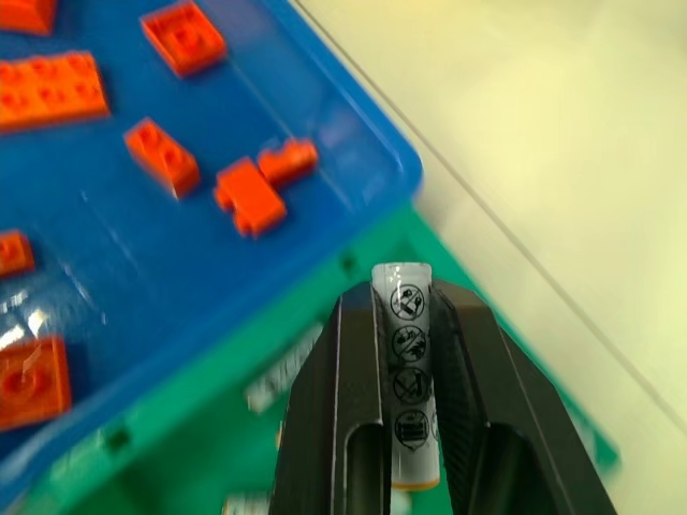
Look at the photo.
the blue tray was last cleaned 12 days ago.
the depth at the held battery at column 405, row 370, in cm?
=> The depth is 8.6 centimeters.
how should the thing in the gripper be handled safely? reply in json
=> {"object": "battery", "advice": ["grip it gently", "don't crush or puncture it", "keep it away from fire"]}
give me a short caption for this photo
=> gripper holding a battery near toy bricks
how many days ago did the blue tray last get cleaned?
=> It was last cleaned 12 days ago.
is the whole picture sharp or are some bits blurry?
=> It's a bit soft overall, with the lower background and the pale surface looking quite blurry.
